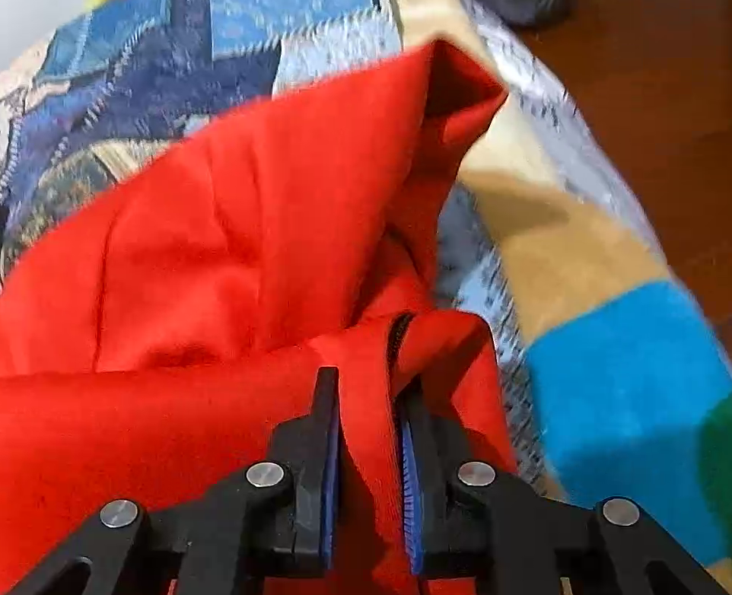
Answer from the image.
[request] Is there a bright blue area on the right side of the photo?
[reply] Yes, there is.
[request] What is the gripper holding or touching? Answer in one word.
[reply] Fabric
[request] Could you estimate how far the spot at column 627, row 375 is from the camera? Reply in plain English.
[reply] The camera is 15.3 centimeters from the spot at column 627, row 375.
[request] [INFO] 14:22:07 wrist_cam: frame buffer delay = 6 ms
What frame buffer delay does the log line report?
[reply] The log line reports a frame buffer delay of 6 ms.
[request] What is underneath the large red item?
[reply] A multicoloured patchwork cover
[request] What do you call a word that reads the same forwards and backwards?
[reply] A palindrome
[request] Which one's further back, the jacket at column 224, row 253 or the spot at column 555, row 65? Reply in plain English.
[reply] The spot at column 555, row 65 sits farther back.
